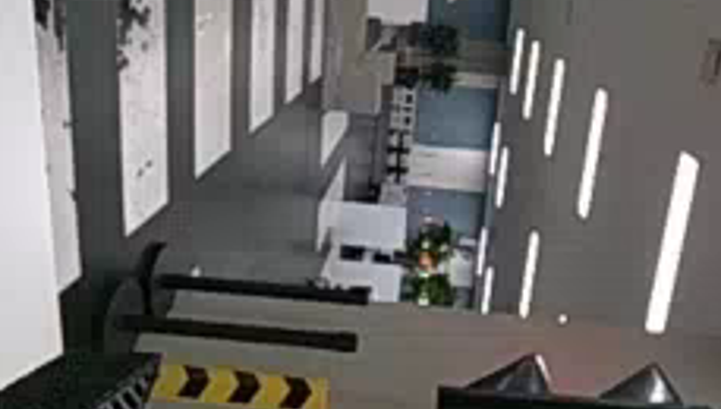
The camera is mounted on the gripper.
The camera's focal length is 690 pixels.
Between the point at (209, 146) and the point at (634, 77), the object deeper in the scene is the point at (634, 77).
Of the point at (391, 372) and the point at (665, 95), the camera is closer to the point at (391, 372).
The depth at the point at (253, 77) is 13.4 ft.
Between the point at (209, 146) and the point at (253, 77), the distance is 2.7 ft.
The vector from the point at (391, 372) to the point at (634, 77) has a length of 12.2 ft.
